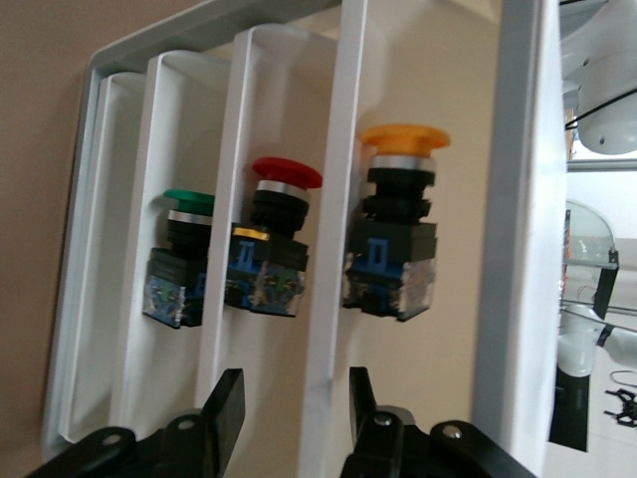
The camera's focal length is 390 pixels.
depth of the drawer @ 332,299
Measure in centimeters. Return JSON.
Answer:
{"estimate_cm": 15.1}
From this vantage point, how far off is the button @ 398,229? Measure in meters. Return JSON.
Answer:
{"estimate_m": 0.157}
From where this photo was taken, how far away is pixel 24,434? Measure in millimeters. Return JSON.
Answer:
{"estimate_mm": 260}
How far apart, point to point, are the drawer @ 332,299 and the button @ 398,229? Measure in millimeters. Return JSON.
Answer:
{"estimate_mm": 39}
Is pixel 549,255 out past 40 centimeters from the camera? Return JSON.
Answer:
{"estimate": false}
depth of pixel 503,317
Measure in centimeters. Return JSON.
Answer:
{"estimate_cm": 11.0}
